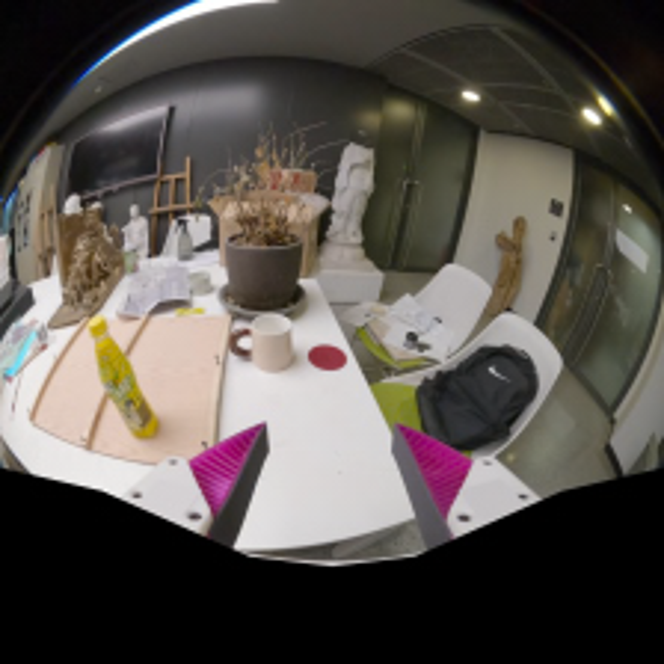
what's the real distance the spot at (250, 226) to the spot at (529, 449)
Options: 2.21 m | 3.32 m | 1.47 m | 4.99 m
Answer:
2.21 m
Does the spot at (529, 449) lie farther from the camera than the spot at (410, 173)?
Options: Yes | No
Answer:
No
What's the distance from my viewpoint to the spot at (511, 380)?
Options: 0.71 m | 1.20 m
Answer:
0.71 m
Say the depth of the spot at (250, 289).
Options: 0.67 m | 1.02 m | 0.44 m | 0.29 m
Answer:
0.67 m
